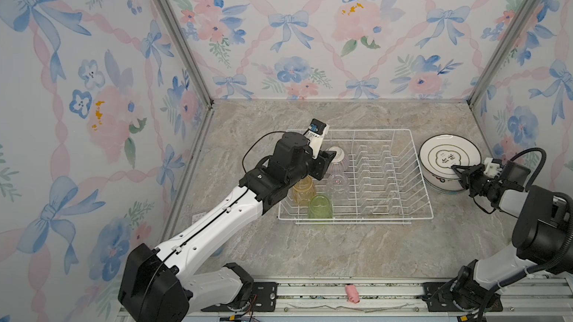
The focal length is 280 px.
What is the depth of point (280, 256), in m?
0.825
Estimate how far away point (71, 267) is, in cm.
58.5
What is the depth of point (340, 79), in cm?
117.9
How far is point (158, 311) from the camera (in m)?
0.385
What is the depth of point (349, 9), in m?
0.950
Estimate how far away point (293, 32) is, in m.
1.017
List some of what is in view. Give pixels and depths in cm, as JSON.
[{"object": "clear glass cup", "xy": [337, 184], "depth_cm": 85.4}]
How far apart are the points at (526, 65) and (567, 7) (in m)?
0.211
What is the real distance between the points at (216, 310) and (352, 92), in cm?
91.6
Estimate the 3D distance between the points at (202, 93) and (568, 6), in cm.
130.2
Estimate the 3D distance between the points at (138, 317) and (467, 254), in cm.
82.5
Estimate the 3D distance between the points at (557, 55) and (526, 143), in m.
0.293
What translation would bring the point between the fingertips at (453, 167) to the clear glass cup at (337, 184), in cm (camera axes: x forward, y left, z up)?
-9.5, 40.1, -4.1
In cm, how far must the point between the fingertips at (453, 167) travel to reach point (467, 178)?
10.3
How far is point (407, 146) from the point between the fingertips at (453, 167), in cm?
16.7
